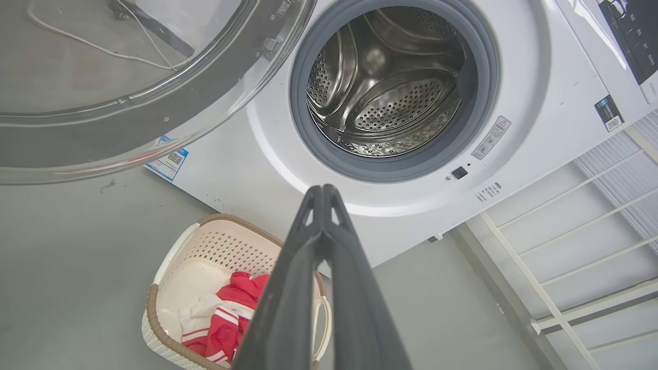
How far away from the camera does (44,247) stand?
39.8cm

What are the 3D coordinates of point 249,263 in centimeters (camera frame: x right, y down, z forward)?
(-17.4, 19.1, 56.5)

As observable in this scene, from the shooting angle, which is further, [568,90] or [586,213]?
[586,213]

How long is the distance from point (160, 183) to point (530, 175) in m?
0.790

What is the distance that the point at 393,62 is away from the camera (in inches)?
29.61

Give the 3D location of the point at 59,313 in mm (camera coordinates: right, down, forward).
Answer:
(-409, 208, 364)

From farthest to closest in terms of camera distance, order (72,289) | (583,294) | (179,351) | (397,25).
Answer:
(583,294)
(397,25)
(72,289)
(179,351)

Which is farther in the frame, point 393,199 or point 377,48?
point 377,48

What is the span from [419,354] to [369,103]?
84.8cm

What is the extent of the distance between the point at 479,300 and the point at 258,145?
4.925 ft

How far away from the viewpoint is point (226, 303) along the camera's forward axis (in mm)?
468

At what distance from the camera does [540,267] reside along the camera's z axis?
5.878 feet

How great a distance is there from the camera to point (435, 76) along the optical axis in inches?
29.39

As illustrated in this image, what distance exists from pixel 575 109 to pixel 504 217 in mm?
1808

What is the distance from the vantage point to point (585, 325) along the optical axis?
5.136 ft

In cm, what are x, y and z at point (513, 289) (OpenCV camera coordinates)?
(142.0, 84.8, 187.1)

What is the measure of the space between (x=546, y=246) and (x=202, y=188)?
7.441ft

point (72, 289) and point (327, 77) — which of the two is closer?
point (72, 289)

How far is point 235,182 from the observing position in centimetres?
55.8

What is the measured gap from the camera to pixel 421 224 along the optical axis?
0.563 meters

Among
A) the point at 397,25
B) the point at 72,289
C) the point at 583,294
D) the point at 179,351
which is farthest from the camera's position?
the point at 583,294

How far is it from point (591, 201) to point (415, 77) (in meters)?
1.806

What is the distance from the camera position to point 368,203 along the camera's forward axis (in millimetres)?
567
